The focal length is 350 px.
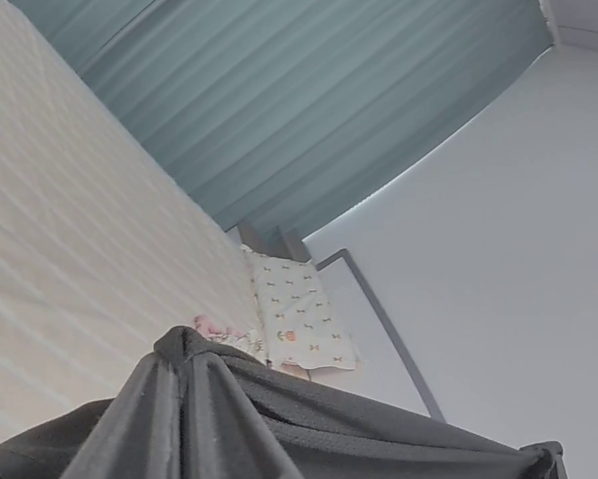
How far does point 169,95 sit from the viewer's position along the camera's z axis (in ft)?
5.185

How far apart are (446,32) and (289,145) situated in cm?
114.0

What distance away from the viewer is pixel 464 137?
212.2cm

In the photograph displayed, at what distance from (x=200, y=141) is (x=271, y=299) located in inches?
35.73

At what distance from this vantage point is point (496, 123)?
2.026m

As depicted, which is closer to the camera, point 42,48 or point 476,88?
point 42,48

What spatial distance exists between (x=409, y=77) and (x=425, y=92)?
0.498ft

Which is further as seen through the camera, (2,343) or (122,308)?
(122,308)

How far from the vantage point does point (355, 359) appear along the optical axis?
153.7 cm

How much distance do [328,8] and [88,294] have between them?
67.07 inches

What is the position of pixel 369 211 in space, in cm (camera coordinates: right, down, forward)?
(42.9, -15.9, 217.3)

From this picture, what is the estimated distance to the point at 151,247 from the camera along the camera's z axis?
98.5 cm

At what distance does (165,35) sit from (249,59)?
0.442m

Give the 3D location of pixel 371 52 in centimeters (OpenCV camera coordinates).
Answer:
(44.3, -97.4, 176.9)

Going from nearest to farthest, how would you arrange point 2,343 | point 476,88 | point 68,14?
point 2,343 < point 68,14 < point 476,88

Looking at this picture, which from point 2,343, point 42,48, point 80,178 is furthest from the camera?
point 42,48

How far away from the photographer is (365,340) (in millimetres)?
1605

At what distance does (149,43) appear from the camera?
4.592 ft

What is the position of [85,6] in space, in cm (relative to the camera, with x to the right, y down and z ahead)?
(-95.1, -110.6, 119.0)

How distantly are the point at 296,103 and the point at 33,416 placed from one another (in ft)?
5.832

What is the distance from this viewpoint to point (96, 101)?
3.801ft

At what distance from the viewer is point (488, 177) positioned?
6.033ft

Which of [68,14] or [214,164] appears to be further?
[214,164]
